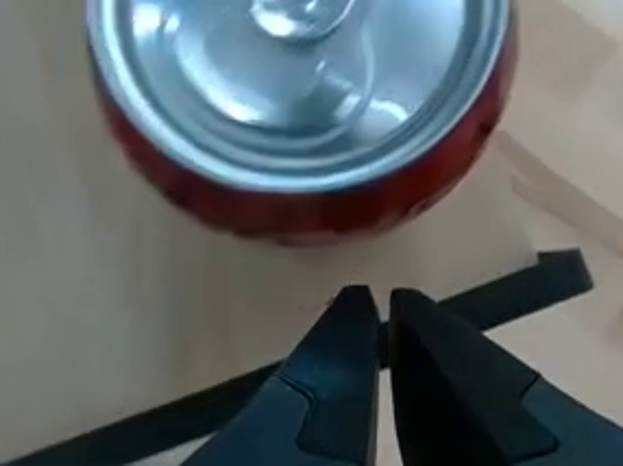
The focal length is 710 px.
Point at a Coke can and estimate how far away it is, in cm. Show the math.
Pixel: (301, 33)
Opposite edges: (88, 30), (515, 30)
Span in the image = 515 - 88 = 427 px
Actual span: about 6.3 cm
Distance = focal length * actual span / span in the image = 710 * 6.3 / 427 = 10.5 cm
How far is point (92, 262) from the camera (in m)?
0.211
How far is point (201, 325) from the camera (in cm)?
20.9
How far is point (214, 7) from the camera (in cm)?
10.5
